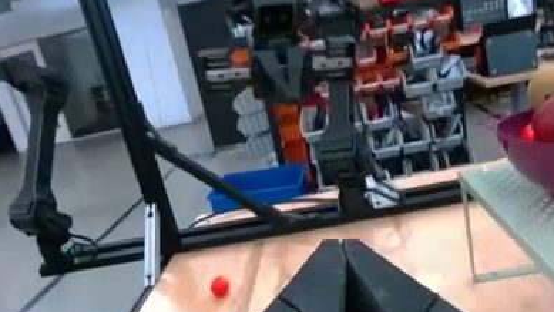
(1) I'd like the distance from the camera to the surface at (464, 100).
Options: 3.0 ft | 8.7 ft | 6.1 ft | 4.3 ft
Solution: 8.7 ft
(2) I'd like the distance from the camera to the surface at (294, 154).
Options: 17.5 ft | 10.8 ft
Solution: 10.8 ft
(3) I'd like the distance from the camera to the surface at (232, 271).
Options: 2.6 ft | 0.7 ft | 1.1 ft | 1.7 ft
Solution: 2.6 ft
(4) I'd like the distance from the camera to the surface at (422, 49).
Options: 3.6 ft | 8.6 ft | 5.5 ft
Solution: 8.6 ft
(5) I'd like the distance from the camera to the surface at (323, 12).
Options: 5.7 ft | 2.7 ft | 12.1 ft | 25.7 ft
Solution: 2.7 ft
